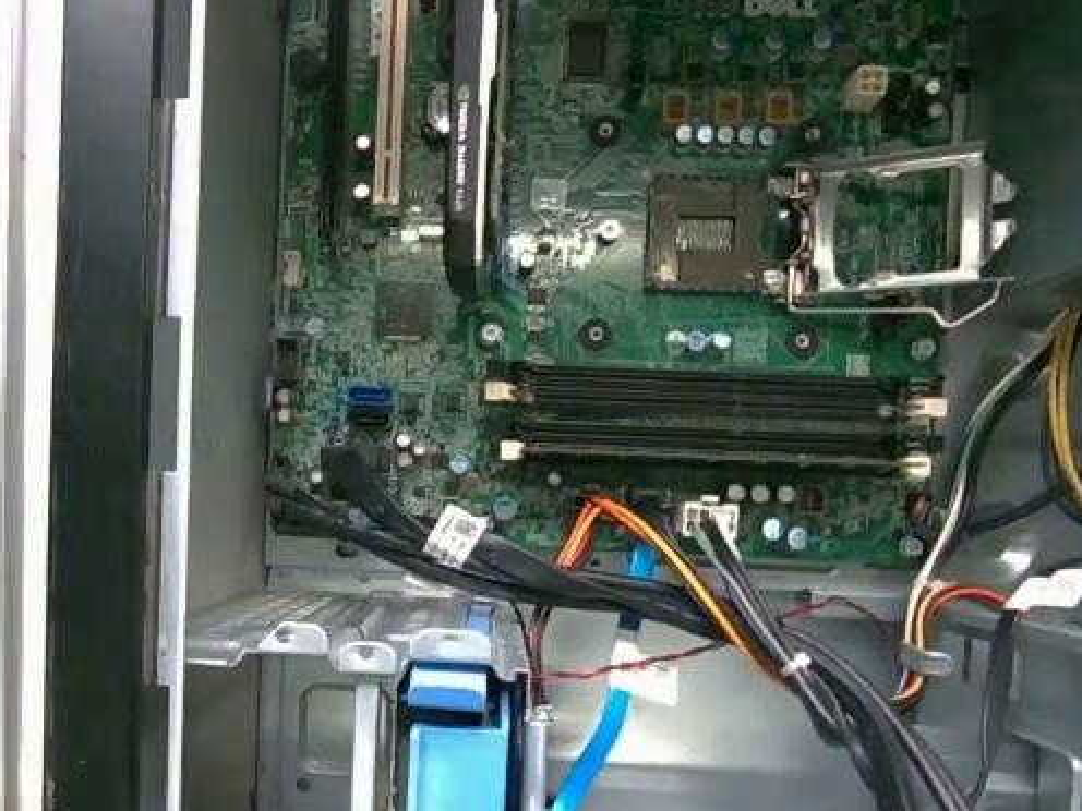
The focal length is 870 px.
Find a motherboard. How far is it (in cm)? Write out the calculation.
Position in the image: (550, 299)
Edge pixels: (278, 250), (934, 281)
Span in pixels = √((934 - 278)² + (281 - 250)²) = 657 px
Physical span ≈ 23.1 cm
Distance = focal length × physical span / span in pixels = 870 × 23.1 / 657 = 30.6 cm
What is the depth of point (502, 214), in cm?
31.4
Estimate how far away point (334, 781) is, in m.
0.35
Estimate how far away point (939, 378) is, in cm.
30.9
